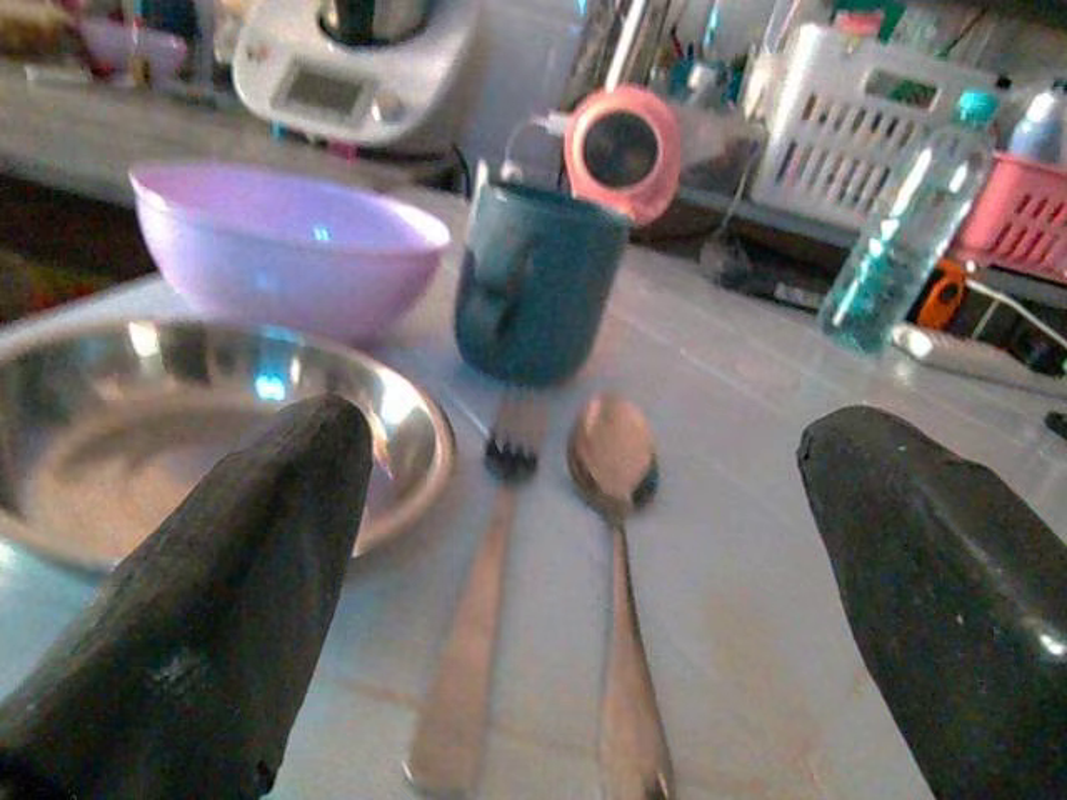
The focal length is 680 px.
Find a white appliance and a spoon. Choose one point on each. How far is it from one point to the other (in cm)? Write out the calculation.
White appliance: pixel (330, 82), depth ≈ 81.6 cm
Spoon: pixel (609, 450), depth ≈ 27.4 cm
Gap across the image ≈ 48.9 cm
Depth gap = 81.6 - 27.4 = 54.2 cm
Straight-line distance = √(gap across the image² + depth gap²) = √(48.9² + 54.2²) = 73.0 cm
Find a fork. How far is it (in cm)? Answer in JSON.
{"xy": [442, 765], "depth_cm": 14.5}
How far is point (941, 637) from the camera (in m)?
0.068
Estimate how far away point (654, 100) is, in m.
0.687
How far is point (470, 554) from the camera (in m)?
0.208
